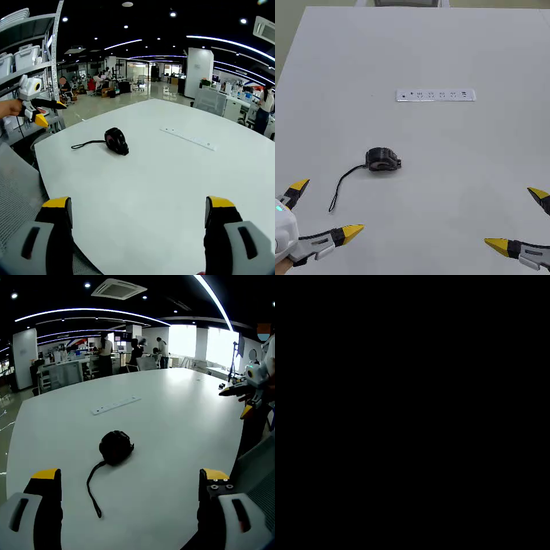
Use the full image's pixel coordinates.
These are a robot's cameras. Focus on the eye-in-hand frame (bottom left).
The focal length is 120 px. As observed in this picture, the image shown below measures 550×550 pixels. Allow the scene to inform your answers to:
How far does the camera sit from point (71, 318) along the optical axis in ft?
11.033

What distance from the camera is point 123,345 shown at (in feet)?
11.537

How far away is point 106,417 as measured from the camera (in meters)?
0.533

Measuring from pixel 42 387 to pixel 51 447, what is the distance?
9.087ft

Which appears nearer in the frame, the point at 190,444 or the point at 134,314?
the point at 190,444

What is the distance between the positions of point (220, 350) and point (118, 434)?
580.1cm

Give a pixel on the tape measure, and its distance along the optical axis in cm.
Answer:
[116, 446], 29.6 cm

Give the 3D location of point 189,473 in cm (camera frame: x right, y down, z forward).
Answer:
(14.8, 17.2, 29.7)

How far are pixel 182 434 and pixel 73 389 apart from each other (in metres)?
0.826

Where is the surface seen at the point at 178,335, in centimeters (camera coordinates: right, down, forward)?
(208.8, -393.9, 521.2)

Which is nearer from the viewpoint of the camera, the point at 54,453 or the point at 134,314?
the point at 54,453

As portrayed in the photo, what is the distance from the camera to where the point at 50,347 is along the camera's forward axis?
15.180ft

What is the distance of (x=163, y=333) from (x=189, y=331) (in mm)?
1569

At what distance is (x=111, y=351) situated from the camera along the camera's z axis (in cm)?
289.2

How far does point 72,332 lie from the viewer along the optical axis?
16.132ft

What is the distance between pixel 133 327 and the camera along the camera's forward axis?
5.740 metres

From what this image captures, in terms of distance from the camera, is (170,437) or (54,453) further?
(170,437)

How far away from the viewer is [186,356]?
5.256 meters
